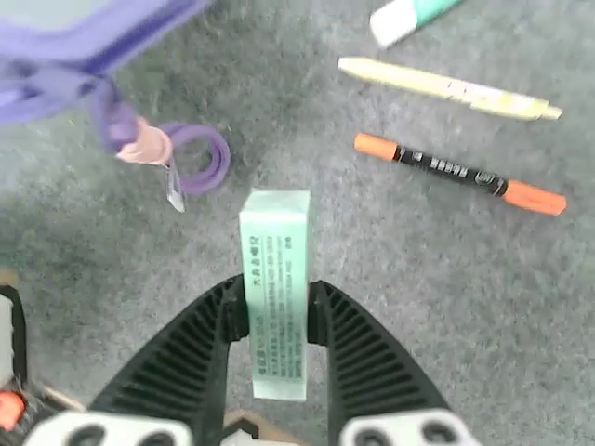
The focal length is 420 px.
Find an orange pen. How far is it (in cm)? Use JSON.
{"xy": [460, 171], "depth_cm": 27.0}
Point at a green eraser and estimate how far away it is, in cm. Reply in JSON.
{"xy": [276, 269], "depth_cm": 11.4}
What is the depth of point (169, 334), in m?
0.100
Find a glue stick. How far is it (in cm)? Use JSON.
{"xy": [409, 14], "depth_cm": 26.0}
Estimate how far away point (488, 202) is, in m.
0.282
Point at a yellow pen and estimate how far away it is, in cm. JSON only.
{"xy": [446, 88], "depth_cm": 27.2}
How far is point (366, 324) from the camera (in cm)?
10.7
